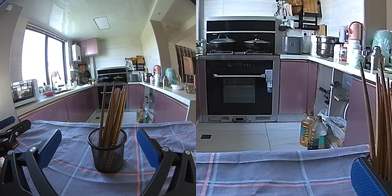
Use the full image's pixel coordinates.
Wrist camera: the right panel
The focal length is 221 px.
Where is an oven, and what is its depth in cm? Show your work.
Location: (240, 85)
Opposite edges: (205, 88), (278, 88)
Size in pixels = 278 - 205 = 73 px
Real size ≈ 84.1 cm
Depth = focal length * real size / size in pixels = 221 * 84.1 / 73 = 254.6 cm
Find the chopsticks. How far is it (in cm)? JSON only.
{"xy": [385, 125], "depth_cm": 26.4}
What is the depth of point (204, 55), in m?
2.378
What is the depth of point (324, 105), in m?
2.077
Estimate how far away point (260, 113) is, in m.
2.607
